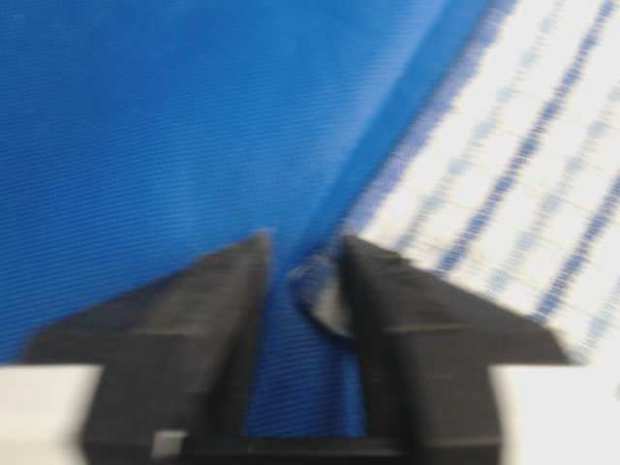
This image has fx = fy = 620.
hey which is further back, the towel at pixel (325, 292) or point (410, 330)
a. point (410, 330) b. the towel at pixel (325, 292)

b.

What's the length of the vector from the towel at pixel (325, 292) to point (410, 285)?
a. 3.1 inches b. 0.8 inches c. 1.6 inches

c.

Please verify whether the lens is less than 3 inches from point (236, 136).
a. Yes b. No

b.

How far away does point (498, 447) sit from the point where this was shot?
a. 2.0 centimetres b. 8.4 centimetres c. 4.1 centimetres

b.

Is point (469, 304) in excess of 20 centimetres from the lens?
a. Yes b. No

b.

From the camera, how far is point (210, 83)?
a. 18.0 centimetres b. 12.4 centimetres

a.

